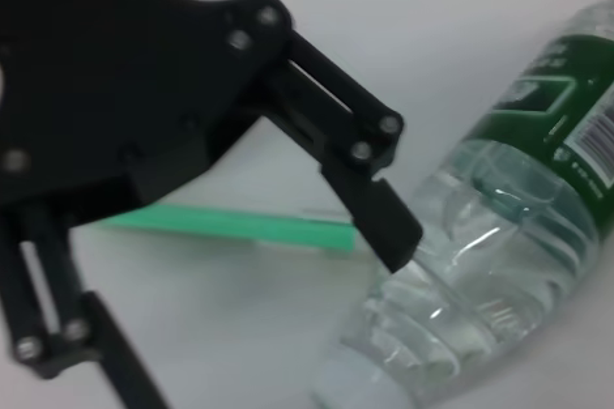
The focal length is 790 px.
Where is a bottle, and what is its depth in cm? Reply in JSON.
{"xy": [520, 207], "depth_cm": 24.4}
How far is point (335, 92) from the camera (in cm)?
17.1
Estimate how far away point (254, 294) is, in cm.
30.1
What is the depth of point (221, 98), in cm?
15.2
